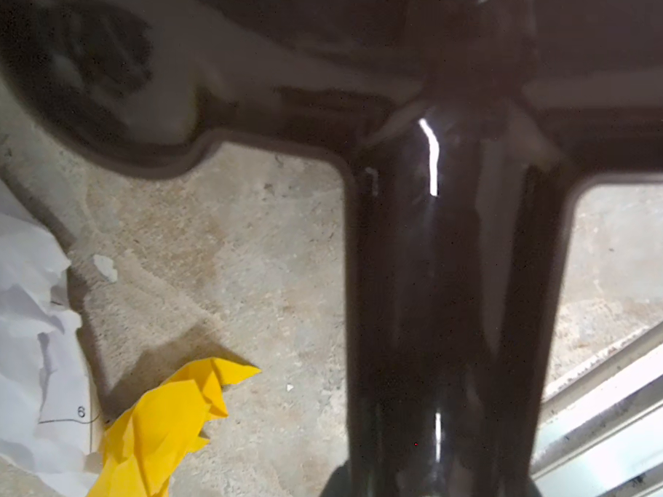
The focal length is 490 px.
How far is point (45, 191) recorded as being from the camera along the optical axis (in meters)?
0.150

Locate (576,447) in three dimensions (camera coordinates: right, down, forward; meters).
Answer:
(0.080, 0.061, 0.151)

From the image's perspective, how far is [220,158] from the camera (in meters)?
0.128

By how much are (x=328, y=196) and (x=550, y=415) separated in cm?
9.5

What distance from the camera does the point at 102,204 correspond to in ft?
0.482

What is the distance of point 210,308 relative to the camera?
15.9cm

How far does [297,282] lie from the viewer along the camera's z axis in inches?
5.69

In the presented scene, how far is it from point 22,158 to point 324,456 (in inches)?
5.11

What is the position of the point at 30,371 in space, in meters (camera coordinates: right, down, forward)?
(-0.086, 0.033, 0.166)

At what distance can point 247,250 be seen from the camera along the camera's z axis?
14.3cm

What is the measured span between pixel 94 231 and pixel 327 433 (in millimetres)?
96

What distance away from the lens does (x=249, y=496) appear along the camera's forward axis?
8.47 inches

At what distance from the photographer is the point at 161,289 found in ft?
0.524

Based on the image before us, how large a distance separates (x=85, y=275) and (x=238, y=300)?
0.156 feet

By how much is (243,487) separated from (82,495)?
55 millimetres

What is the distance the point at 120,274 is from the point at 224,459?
0.274ft

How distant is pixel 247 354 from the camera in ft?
0.546

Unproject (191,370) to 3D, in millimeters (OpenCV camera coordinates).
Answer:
(-42, 35, 168)
